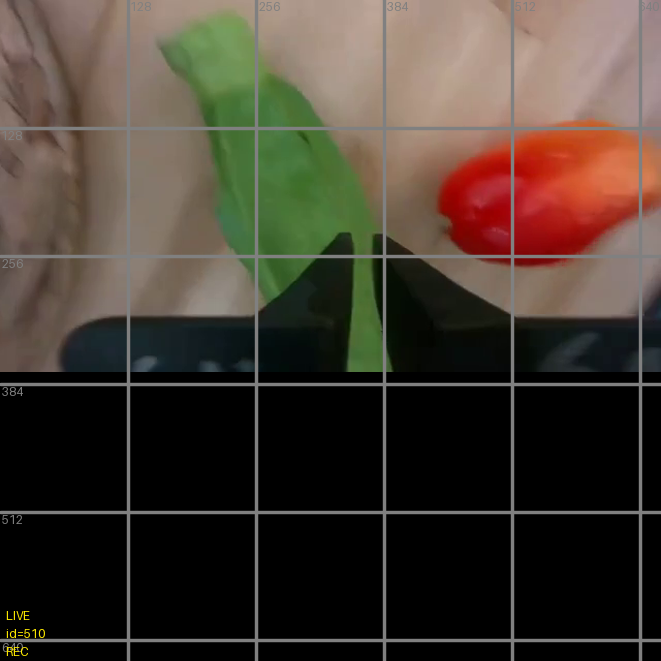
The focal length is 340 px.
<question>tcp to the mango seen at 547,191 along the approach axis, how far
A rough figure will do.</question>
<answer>about 37 millimeters</answer>
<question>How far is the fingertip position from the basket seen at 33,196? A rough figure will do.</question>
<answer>about 140 millimeters</answer>
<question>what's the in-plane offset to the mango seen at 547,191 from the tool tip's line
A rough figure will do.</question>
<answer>81 millimeters right, 6 millimeters up</answer>
